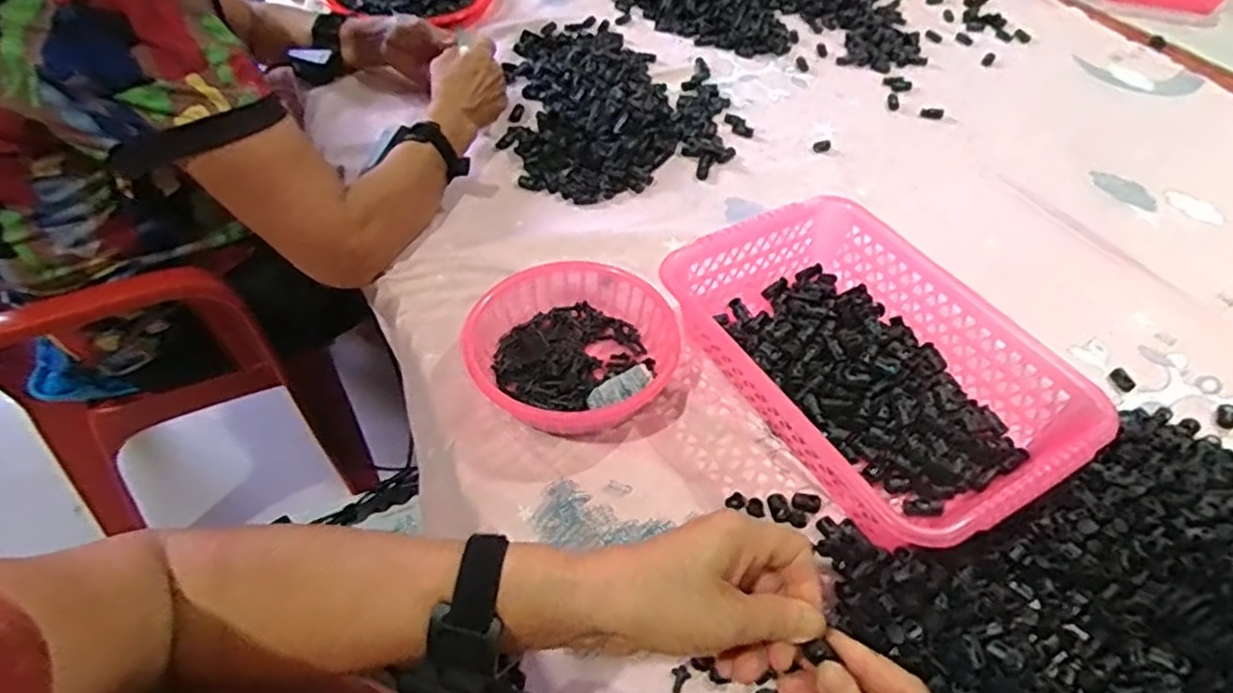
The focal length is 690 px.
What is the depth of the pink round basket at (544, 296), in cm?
57.5
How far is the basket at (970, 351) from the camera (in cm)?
55.9
